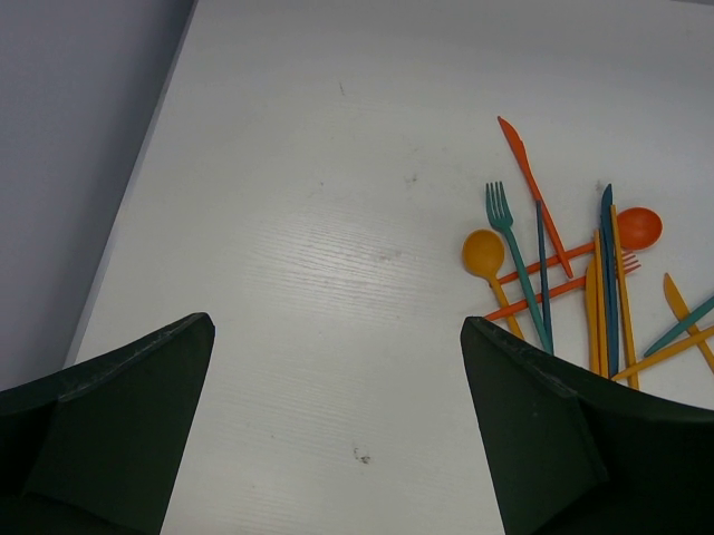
teleop check: sideways distance from claw to the teal handle @ [707, 305]?
a: 34.1 centimeters right b: 34.1 centimeters left
a: 34.1 centimeters right
How far is the teal fork @ [497, 205] from the end effector fingertips?
a: 133.0 centimeters b: 17.1 centimeters c: 33.9 centimeters d: 67.1 centimeters
c: 33.9 centimeters
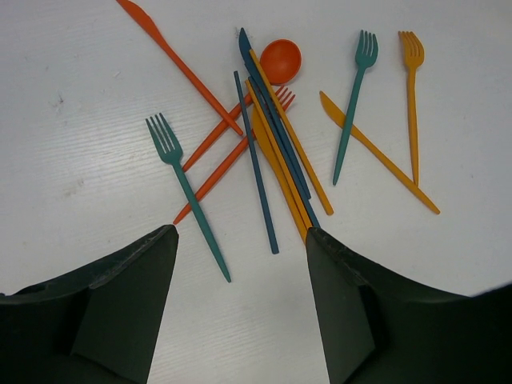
teleop check: sideways distance from claw to the orange fork @ [283, 94]?
a: 3.6 centimeters left b: 3.6 centimeters right
b: 3.6 centimeters right
How far is the orange spoon @ [282, 59] from the end effector fingertips?
a: 44.4 centimeters b: 23.2 centimeters
b: 23.2 centimeters
